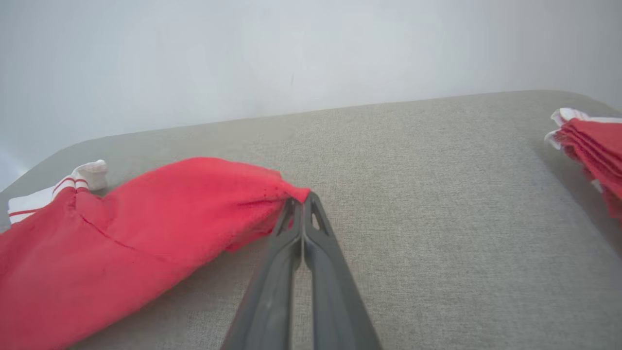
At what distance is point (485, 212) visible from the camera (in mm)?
190

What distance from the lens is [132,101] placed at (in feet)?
1.98

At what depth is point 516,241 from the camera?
0.17 meters

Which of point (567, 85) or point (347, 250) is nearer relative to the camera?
point (347, 250)

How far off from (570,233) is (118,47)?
31.59 inches

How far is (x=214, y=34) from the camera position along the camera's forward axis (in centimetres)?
47.7

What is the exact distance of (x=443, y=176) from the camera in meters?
0.22

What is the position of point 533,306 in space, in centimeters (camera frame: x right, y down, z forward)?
(13.9, 7.1, 14.1)

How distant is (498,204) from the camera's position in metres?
0.19

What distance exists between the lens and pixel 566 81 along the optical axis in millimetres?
439

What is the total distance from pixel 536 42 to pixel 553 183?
0.39 meters

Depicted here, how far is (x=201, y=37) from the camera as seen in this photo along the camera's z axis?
19.05 inches

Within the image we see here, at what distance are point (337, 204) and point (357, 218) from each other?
0.02 m

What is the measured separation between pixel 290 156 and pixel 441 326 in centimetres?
22.0

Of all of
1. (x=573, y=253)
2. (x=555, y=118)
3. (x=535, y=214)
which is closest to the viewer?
(x=573, y=253)

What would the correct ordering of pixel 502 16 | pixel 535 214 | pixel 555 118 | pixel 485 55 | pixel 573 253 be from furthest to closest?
1. pixel 485 55
2. pixel 502 16
3. pixel 555 118
4. pixel 535 214
5. pixel 573 253

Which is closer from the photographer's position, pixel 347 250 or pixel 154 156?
pixel 347 250

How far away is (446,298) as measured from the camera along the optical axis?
153 mm

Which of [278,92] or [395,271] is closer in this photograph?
[395,271]

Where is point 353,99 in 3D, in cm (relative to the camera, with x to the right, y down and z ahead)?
(9.4, -20.8, 52.7)

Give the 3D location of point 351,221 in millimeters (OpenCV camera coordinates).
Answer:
(35, 25, 205)

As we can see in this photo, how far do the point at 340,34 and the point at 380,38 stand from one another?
0.08m

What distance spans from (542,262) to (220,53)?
0.60 m
